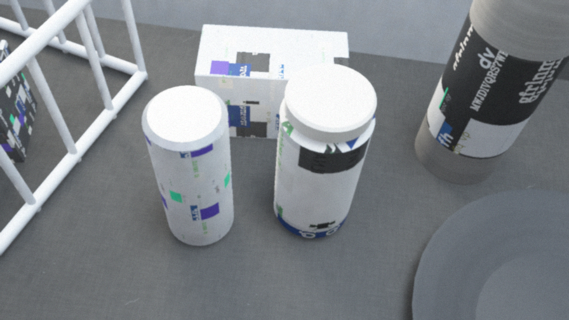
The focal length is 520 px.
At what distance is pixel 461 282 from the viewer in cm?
39.6

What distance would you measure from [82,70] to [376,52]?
42.7 cm

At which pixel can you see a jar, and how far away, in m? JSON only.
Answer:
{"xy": [321, 147], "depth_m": 0.321}

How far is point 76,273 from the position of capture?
1.294 feet

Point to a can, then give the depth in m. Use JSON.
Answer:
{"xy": [192, 162], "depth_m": 0.316}

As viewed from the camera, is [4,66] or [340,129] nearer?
[340,129]

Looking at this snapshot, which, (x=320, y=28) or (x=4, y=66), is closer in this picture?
(x=4, y=66)

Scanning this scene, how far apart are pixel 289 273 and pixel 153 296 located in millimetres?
104

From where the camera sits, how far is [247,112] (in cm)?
45.0

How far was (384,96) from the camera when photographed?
0.519m

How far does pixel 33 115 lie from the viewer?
47.8 cm

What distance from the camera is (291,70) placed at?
0.422m

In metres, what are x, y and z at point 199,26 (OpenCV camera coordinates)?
(-0.127, -0.200, 0.775)

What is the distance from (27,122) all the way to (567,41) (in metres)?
0.433

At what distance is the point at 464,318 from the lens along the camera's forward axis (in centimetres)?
38.2

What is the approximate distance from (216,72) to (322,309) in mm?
203

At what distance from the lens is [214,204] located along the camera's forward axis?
1.204 feet

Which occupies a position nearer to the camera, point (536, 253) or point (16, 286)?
point (16, 286)

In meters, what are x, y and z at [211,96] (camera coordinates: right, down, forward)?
(-0.046, -0.040, 0.327)
